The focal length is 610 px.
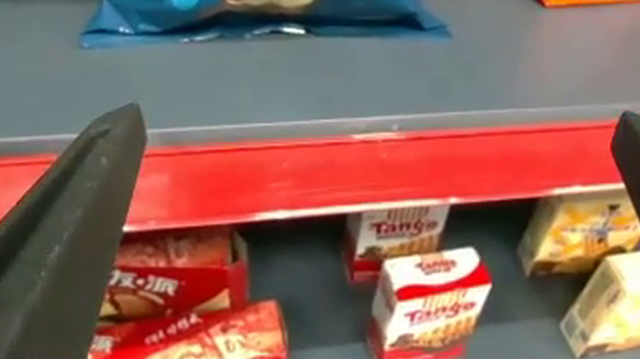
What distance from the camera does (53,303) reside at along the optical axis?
8.5cm

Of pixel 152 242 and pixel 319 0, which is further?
pixel 152 242

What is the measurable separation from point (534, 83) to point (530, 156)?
0.147ft

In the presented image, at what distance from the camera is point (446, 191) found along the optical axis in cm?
35.6

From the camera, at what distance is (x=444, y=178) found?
0.352 m

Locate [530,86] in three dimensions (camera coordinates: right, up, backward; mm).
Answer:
(123, 54, -355)

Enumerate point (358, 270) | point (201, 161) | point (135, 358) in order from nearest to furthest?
1. point (201, 161)
2. point (135, 358)
3. point (358, 270)

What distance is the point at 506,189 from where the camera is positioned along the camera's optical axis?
36.0 centimetres

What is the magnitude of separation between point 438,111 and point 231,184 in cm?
11.9

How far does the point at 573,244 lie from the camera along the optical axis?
733mm

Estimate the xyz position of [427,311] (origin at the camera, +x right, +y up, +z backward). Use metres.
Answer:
(0.107, -0.129, -0.614)

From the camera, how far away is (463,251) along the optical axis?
629 mm

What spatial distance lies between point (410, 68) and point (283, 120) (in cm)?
9.0

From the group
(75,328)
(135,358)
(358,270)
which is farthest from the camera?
(358,270)

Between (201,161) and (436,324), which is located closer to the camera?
(201,161)

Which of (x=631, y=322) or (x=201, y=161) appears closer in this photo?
(x=201, y=161)

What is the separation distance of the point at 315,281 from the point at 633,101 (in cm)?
45.4

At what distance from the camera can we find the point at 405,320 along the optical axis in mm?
614

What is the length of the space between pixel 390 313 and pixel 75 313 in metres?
0.537

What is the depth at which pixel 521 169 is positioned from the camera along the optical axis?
0.354m

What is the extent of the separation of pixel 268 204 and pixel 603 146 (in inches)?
7.67

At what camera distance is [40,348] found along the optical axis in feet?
0.266

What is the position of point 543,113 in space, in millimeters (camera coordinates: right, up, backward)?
(126, 37, -341)
